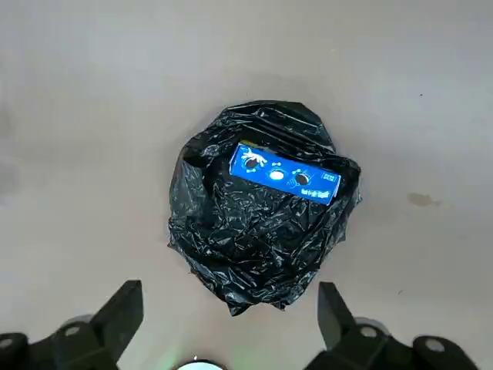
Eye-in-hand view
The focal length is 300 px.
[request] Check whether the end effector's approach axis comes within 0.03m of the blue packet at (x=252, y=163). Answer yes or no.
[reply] No.
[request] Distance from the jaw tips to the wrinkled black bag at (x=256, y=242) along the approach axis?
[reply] About 41.4cm.
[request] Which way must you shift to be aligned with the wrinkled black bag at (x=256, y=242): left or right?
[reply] Right.
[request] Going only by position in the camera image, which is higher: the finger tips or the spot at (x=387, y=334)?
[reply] The finger tips.
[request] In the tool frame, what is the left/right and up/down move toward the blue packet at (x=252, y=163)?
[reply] Right by 1.0cm, up by 5.0cm.
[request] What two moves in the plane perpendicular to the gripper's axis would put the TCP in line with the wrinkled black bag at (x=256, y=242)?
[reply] Right by 1.7cm, down by 10.5cm.
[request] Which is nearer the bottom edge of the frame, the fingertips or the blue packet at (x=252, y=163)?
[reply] The fingertips.
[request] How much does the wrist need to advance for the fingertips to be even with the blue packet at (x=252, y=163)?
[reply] About 32.8cm.
